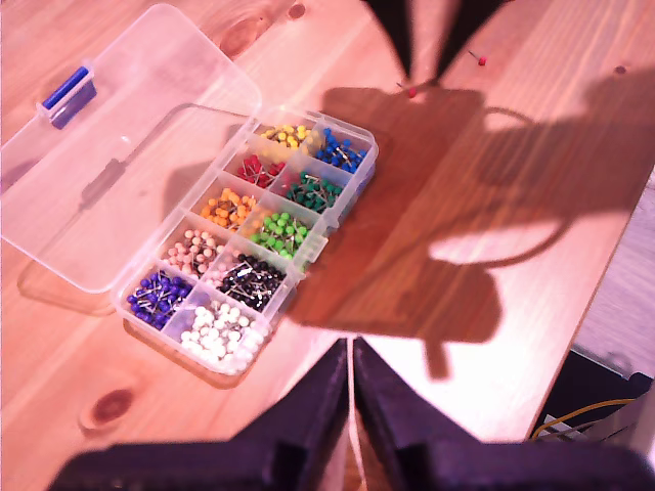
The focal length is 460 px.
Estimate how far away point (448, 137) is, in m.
0.235
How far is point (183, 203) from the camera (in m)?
0.214
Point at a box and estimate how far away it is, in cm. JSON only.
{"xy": [124, 158], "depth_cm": 24.7}
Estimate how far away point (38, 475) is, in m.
0.178
